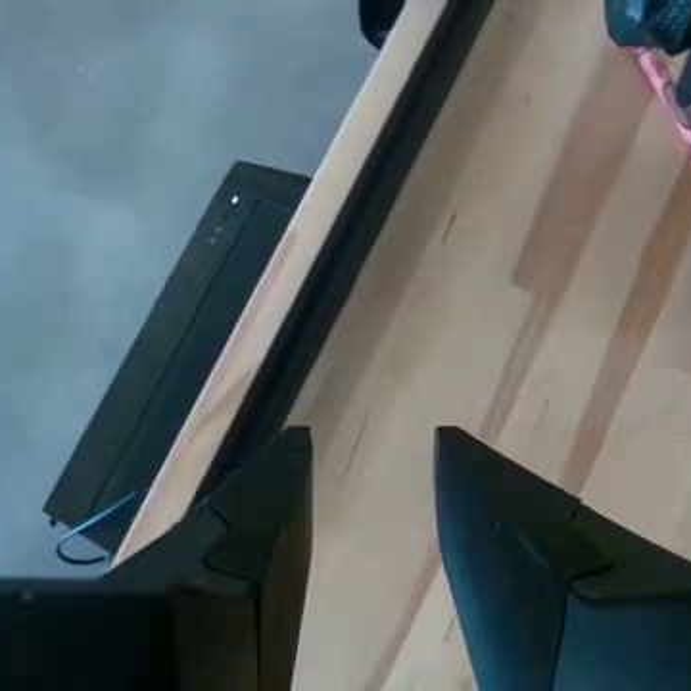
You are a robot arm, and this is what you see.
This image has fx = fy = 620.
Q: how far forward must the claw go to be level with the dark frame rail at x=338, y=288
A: 20.7 cm.
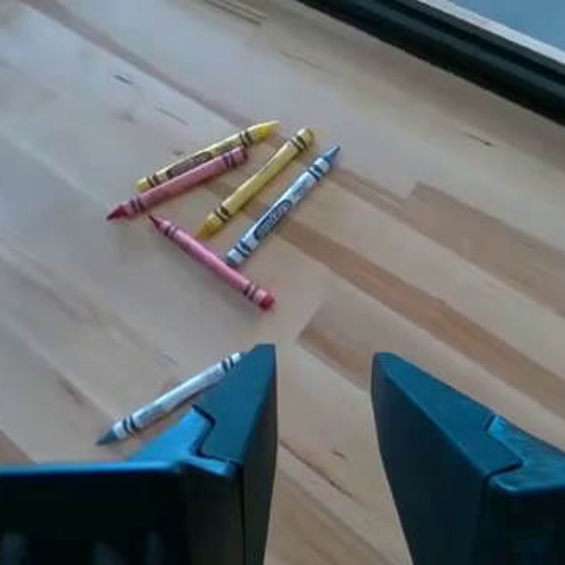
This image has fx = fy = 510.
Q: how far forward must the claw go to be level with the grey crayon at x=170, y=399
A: 13.2 cm.
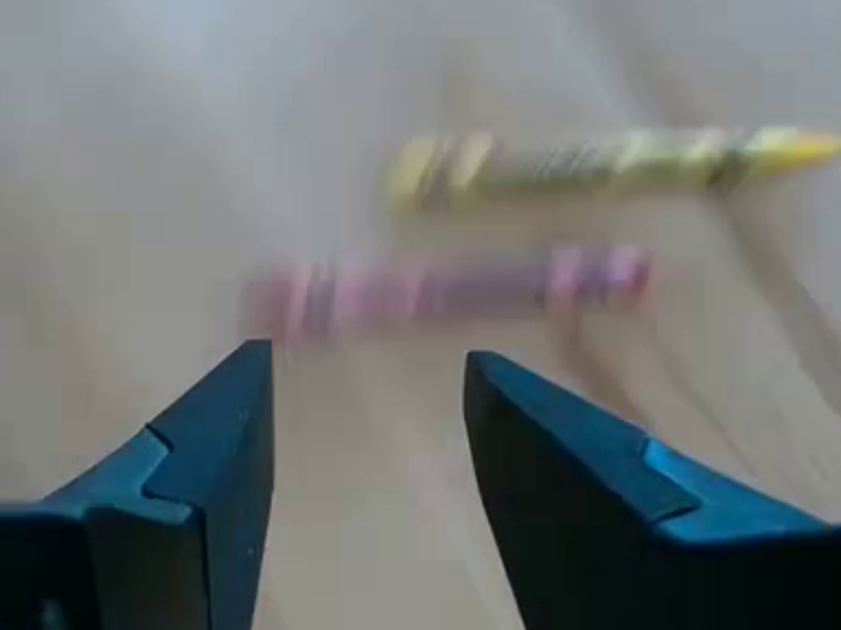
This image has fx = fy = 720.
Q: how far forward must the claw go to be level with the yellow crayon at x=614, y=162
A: 6.2 cm.
